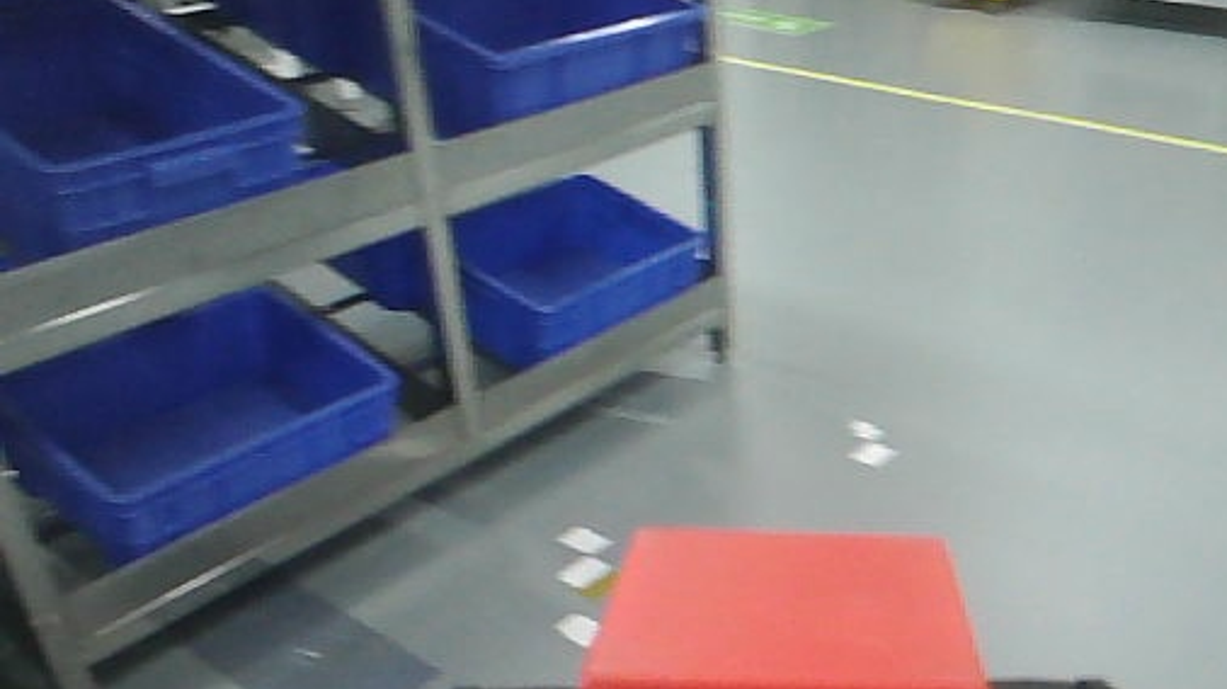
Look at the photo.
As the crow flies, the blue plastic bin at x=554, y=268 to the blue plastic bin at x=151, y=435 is 724 millimetres.
